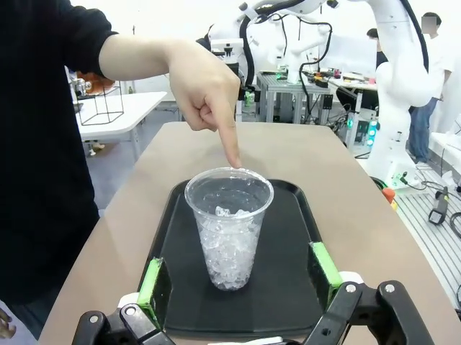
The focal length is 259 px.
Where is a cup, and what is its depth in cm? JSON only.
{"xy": [229, 223], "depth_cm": 25.2}
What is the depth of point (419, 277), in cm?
34.2
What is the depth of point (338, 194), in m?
0.530
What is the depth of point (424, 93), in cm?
54.7
